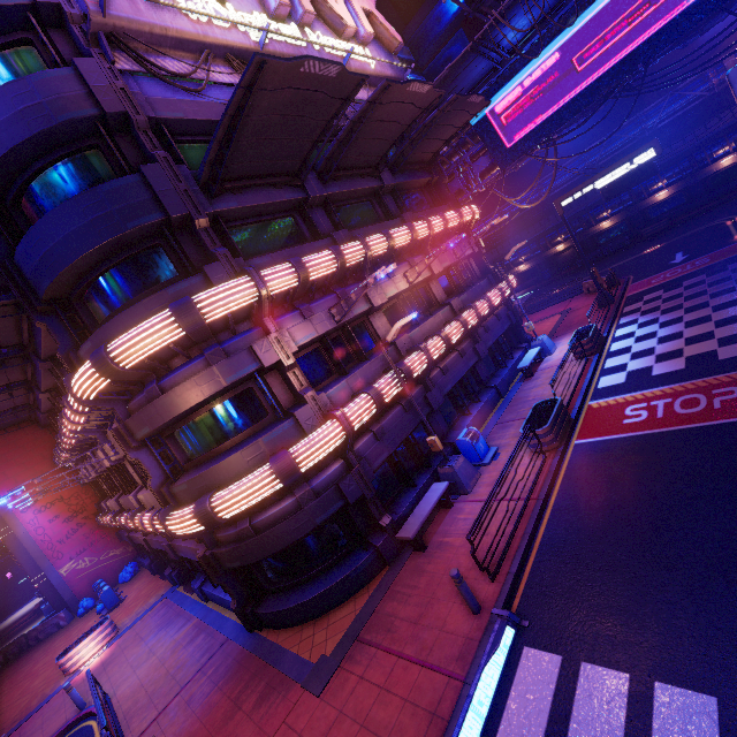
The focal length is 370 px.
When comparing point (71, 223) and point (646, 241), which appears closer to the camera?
point (71, 223)

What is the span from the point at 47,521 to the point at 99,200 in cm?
2459

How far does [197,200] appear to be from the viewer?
408 inches

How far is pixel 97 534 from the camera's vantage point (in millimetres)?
25250

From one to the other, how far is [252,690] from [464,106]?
2222 cm

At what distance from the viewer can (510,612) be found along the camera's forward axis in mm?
7582

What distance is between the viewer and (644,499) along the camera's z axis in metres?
8.57

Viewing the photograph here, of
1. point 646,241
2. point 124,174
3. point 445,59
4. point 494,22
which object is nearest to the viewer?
point 124,174

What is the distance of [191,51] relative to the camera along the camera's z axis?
11508 millimetres

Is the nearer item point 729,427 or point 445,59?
point 729,427

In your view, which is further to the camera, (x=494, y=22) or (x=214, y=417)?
(x=494, y=22)

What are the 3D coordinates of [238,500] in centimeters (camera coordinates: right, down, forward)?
(-336, 342, 955)

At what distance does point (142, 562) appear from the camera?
24.6 meters

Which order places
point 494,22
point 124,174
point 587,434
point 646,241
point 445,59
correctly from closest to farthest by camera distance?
point 124,174 → point 587,434 → point 494,22 → point 646,241 → point 445,59

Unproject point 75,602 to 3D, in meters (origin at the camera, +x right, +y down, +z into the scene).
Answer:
(-18.69, 14.94, 23.50)

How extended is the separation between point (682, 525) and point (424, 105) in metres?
15.5

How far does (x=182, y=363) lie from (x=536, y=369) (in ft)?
55.3

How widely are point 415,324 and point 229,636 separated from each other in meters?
13.3

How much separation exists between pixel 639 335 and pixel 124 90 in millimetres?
21059

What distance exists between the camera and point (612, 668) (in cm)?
594

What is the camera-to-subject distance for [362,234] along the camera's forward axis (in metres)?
13.7

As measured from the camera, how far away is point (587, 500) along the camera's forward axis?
9.48 metres

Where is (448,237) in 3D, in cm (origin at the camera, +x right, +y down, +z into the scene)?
(430, -703, 1981)
